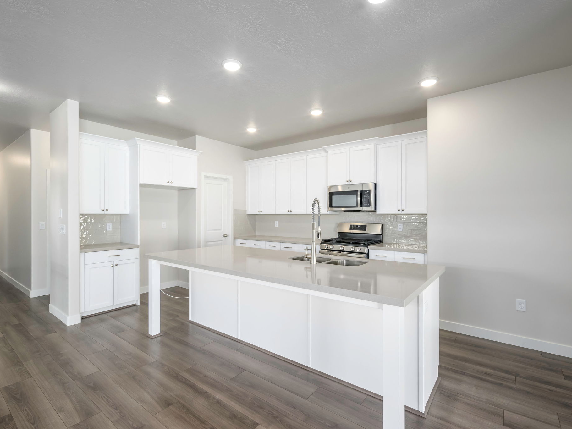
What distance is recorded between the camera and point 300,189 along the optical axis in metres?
5.08

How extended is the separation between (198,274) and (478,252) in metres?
2.96

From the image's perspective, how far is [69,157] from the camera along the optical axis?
338 centimetres

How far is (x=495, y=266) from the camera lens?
10.1 feet

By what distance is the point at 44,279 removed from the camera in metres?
4.59

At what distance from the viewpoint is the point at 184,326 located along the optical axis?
10.9ft

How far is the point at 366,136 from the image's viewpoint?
472cm

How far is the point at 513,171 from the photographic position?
9.77 ft

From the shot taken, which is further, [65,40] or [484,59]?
[484,59]

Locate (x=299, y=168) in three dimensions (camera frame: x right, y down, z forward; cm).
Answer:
(22, -79, 509)

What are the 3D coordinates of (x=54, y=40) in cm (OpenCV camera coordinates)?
(-171, -128, 214)

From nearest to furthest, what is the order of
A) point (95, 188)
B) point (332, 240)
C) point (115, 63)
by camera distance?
point (115, 63), point (95, 188), point (332, 240)

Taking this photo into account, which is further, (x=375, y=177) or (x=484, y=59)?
(x=375, y=177)

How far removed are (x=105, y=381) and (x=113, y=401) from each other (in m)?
0.31

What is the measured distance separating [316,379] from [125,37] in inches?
114

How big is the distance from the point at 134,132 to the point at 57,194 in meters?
1.60

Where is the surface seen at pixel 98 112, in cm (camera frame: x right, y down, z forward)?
(-240, -131, 374)

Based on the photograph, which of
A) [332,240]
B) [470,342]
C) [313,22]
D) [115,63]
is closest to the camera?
[313,22]

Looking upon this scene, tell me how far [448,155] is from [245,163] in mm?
3604

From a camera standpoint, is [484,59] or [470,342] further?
[470,342]

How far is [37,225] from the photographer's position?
452 cm

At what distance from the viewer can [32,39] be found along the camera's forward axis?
2.11 meters

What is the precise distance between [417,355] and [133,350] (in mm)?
2433
